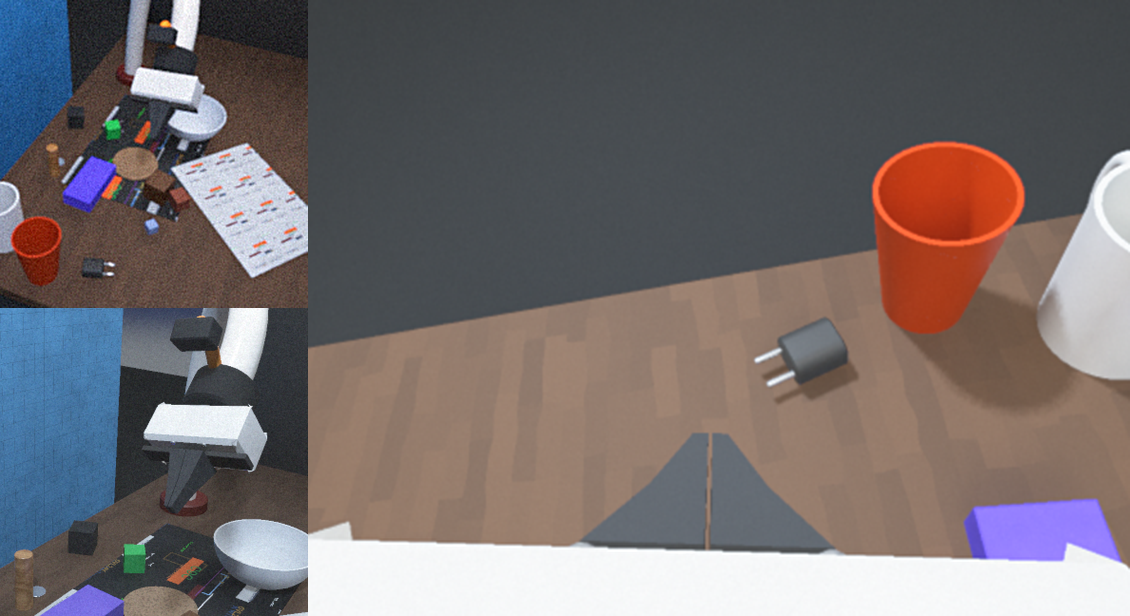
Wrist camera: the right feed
> Depth reading at the cup at column 942, row 211 in mm? No need to be exact.
Maybe 378 millimetres.
> Find the distance between the plug at column 808, row 352 and the camera. Use mm. No need to be exact.
Estimated at 373 millimetres.
> In the actual world, pixel column 718, row 225 is how far from the cup at column 942, row 211 in mm? No need to be exact.
Best guess: 989 millimetres.
> At what distance from the camera does pixel column 1013, row 421 appear in mm? No need to be exact.
The camera is 355 millimetres from pixel column 1013, row 421.
> what depth is pixel column 823, row 22 at
Use mm. No need to be exact.
Depth: 1723 millimetres.
> Given pixel column 842, row 529 and pixel column 752, row 393, return the one farther from the camera.
Farther: pixel column 752, row 393
> So how far away from us is pixel column 718, row 225 in this picture in mm? No need to be exact.
About 1349 millimetres.
> Camera-to-pixel column 931, row 463 range in mm? No need to be exact.
Approximately 349 millimetres.
